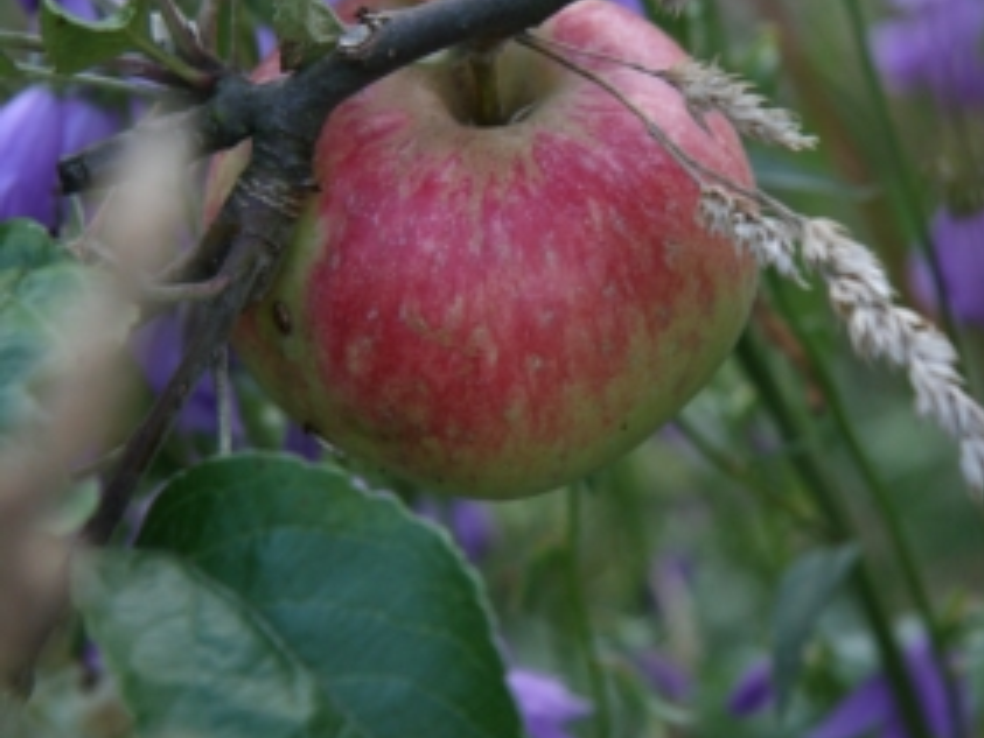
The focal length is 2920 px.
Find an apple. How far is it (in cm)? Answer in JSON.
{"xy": [499, 264], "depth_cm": 39.0}
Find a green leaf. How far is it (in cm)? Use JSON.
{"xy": [323, 666], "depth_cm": 36.1}
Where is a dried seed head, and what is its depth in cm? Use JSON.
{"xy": [919, 369], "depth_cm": 33.6}
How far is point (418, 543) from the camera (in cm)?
36.5
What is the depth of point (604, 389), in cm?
39.4
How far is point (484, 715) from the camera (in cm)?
36.0
